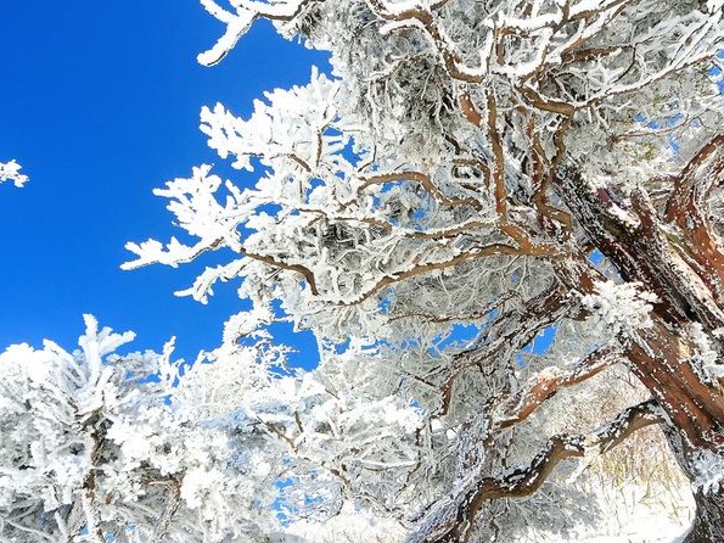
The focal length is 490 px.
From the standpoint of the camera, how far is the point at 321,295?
456 centimetres

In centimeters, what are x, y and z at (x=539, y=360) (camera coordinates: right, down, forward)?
(258, 132, 685)

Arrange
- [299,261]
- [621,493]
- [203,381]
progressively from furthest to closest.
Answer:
[621,493], [203,381], [299,261]

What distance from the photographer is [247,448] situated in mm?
3328

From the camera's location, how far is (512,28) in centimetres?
310

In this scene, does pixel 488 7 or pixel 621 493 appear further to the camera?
pixel 621 493

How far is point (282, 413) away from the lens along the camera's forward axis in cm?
359

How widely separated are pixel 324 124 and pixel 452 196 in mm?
2071

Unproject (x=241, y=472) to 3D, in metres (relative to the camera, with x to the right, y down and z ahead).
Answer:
(-0.80, 1.35, 3.16)

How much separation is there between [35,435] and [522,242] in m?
4.07

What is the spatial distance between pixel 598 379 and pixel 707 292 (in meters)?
8.91

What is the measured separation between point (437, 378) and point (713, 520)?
10.7ft

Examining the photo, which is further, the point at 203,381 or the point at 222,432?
the point at 203,381

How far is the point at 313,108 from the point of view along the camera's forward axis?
12.6 ft

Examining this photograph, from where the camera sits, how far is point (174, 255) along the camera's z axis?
3587 millimetres

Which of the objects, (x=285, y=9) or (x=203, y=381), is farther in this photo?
(x=203, y=381)

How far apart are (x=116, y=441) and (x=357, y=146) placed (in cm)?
368

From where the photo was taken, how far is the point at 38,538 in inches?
123

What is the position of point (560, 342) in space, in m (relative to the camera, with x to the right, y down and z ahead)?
(2.96, 1.08, 7.05)

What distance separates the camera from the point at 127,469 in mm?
2882

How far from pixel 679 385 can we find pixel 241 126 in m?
4.35

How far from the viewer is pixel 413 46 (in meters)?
4.23

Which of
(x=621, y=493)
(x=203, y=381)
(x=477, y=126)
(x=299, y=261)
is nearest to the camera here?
(x=477, y=126)
